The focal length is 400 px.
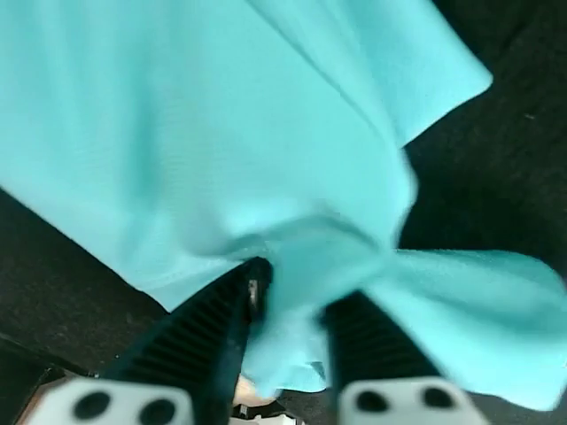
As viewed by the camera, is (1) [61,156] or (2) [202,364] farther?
(1) [61,156]

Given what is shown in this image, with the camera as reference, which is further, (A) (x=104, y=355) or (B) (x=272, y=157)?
(A) (x=104, y=355)

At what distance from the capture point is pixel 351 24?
11.0 centimetres

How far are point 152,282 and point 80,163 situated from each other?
0.05m

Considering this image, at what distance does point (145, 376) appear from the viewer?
0.273 ft

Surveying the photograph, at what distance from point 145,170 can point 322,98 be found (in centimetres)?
6.6

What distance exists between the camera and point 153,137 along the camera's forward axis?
0.443 feet

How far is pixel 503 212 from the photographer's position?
14.6 cm

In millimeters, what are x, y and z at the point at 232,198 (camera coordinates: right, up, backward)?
(-16, 3, -137)

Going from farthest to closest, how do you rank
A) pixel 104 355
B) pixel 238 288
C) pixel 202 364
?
1. pixel 104 355
2. pixel 238 288
3. pixel 202 364

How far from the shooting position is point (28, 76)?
0.13 metres

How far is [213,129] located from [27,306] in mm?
149

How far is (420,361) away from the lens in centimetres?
8.6

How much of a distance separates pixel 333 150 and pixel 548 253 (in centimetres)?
9.7

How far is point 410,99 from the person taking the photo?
4.69 inches

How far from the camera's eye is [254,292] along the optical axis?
123mm

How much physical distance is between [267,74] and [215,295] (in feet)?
0.22

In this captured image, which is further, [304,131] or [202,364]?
[304,131]

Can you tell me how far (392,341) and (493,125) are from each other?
80 millimetres

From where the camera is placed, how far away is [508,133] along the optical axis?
0.13 meters

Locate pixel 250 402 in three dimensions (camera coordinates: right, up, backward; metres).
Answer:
(-0.016, -0.111, -0.229)

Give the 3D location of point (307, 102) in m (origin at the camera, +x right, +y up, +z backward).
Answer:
(0.009, 0.032, -0.122)

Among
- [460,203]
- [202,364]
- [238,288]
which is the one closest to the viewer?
[202,364]
